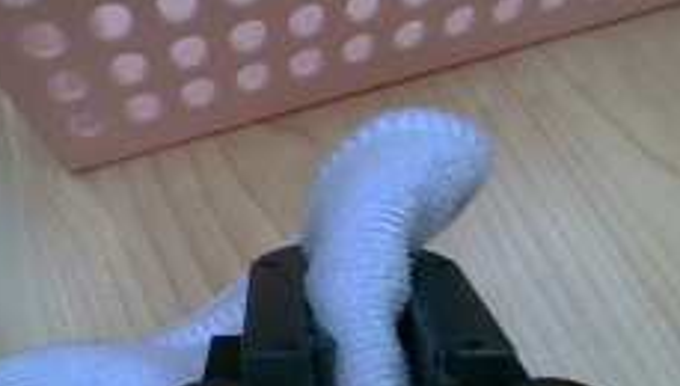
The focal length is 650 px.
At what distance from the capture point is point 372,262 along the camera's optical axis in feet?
0.298

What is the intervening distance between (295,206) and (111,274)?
54mm

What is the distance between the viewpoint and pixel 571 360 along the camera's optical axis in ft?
0.534

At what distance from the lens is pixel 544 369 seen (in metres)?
0.161

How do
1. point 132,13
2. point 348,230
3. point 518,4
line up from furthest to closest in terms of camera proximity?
point 518,4
point 132,13
point 348,230

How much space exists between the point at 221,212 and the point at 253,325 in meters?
0.102

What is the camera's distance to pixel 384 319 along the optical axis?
0.289 ft

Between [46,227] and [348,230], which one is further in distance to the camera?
[46,227]

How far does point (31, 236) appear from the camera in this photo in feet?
0.572

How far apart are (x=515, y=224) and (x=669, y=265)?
0.042m

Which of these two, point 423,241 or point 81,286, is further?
point 81,286

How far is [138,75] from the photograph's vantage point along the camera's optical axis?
0.523 ft

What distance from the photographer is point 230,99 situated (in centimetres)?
18.0

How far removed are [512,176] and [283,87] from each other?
0.229 feet

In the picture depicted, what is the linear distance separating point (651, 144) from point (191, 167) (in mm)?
135

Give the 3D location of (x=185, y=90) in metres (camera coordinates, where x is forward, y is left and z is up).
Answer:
(0.171, 0.041, 0.027)

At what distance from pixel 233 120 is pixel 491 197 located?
0.077 m

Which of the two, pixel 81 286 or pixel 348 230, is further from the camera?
pixel 81 286

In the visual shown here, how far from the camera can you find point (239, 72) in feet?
0.565

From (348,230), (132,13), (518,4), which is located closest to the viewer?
(348,230)

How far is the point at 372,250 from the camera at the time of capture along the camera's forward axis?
9.2 centimetres

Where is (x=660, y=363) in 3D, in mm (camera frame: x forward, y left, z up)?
(163, -80, -43)

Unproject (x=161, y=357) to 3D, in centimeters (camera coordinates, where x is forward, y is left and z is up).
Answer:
(10.2, 2.9, -2.7)
